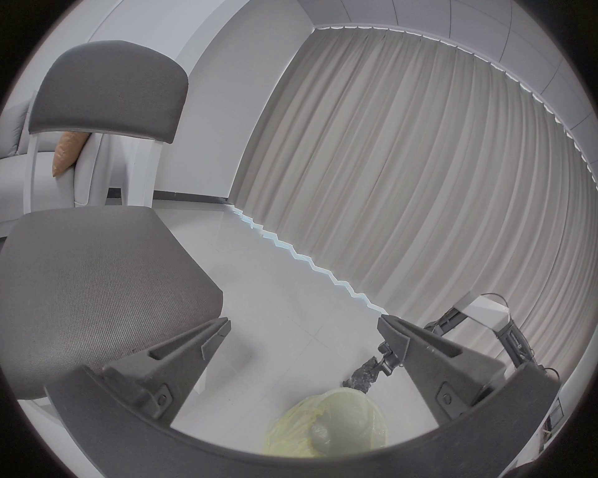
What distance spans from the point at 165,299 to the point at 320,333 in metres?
0.81

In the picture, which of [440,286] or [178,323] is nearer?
[178,323]

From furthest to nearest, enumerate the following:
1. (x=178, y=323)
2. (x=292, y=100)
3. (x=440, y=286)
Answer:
(x=292, y=100), (x=440, y=286), (x=178, y=323)

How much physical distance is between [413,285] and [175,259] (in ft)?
4.64

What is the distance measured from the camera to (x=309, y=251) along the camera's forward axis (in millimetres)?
1539

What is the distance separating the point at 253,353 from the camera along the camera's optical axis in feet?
1.77

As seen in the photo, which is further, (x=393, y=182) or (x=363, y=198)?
(x=363, y=198)

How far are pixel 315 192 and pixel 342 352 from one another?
1272 millimetres

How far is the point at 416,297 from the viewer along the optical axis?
1.07 metres

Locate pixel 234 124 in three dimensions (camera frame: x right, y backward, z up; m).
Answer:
(-0.721, -1.468, 1.288)

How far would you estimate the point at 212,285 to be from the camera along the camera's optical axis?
217 millimetres

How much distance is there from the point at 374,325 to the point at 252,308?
0.87m

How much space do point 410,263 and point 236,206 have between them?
1952mm

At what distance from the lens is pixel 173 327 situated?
13.2 centimetres

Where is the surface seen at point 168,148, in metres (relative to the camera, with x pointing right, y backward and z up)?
(-1.198, -1.086, 0.842)

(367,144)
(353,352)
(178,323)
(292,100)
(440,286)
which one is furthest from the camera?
(292,100)

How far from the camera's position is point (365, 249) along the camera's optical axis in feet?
4.17

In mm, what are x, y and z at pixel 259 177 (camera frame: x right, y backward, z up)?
(-442, -1688, 699)

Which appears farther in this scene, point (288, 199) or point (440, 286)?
point (288, 199)

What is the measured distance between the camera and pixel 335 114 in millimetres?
1256

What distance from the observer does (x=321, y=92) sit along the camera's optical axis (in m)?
1.29

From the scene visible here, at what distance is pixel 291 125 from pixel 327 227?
3.740ft

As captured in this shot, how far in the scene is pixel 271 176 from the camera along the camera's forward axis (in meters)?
1.61
